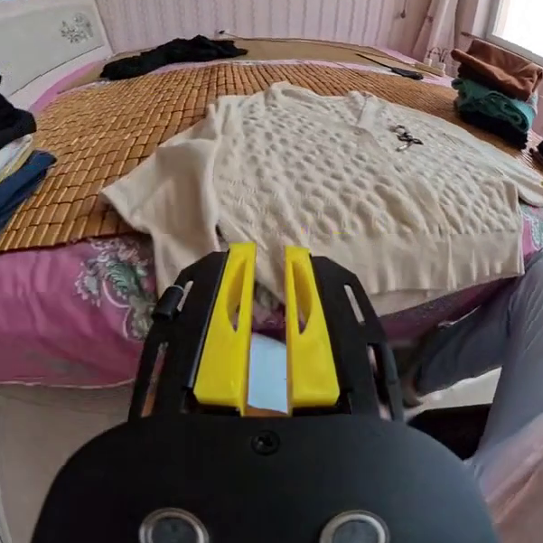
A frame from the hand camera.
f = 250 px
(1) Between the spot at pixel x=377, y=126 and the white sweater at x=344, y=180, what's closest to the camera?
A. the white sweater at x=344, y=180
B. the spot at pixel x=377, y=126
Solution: A
